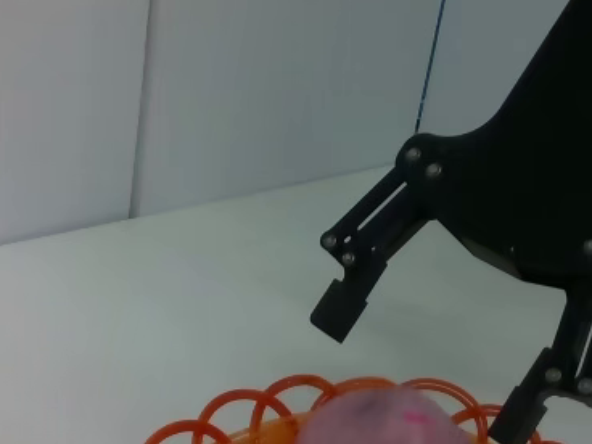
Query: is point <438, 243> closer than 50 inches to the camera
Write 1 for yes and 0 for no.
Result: 1
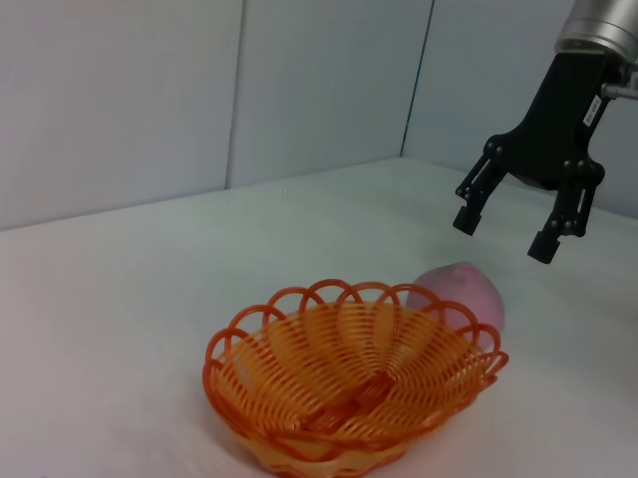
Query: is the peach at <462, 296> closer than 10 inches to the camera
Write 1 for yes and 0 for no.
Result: 0
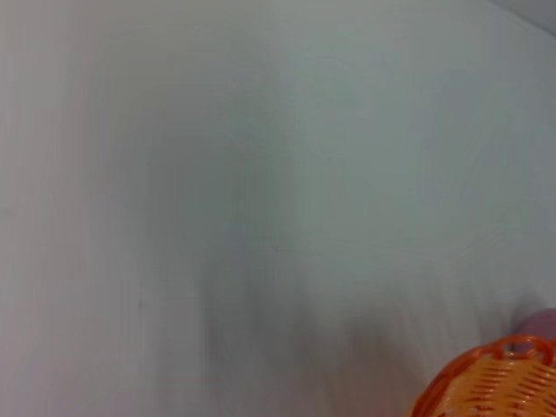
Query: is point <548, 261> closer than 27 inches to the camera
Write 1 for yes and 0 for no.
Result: 1
